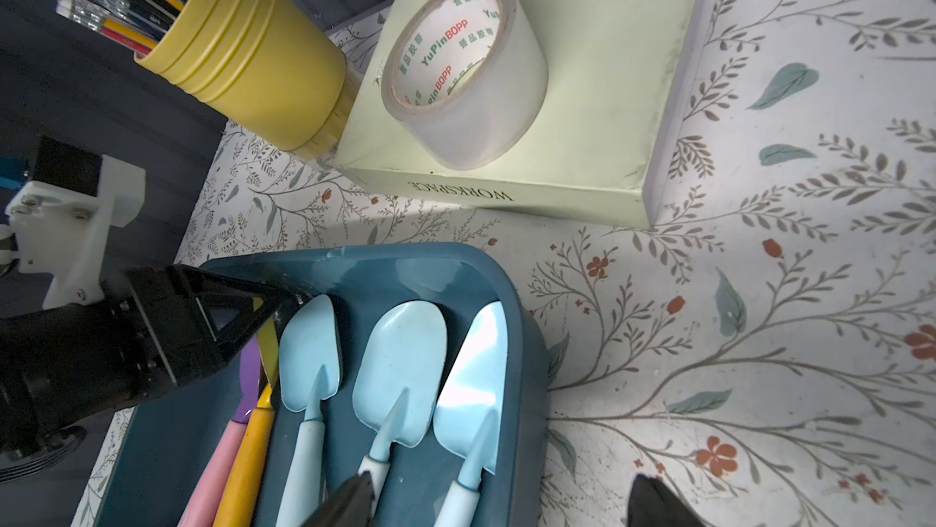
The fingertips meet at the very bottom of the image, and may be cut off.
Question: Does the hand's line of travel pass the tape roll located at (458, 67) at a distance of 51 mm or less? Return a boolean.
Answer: False

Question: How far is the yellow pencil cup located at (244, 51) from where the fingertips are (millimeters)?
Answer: 342 mm

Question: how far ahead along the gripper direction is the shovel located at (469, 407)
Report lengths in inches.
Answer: 4.0 in

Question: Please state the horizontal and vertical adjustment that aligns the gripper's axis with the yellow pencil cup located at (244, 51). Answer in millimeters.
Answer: 198 mm to the left, 114 mm up

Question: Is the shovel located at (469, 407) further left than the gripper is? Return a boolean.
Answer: True

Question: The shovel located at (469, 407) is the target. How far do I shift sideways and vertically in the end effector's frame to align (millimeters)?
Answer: 23 mm to the left, 68 mm down

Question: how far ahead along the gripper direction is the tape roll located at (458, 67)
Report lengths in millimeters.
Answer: 238 mm

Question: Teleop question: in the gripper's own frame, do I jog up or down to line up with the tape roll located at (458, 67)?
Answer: Up

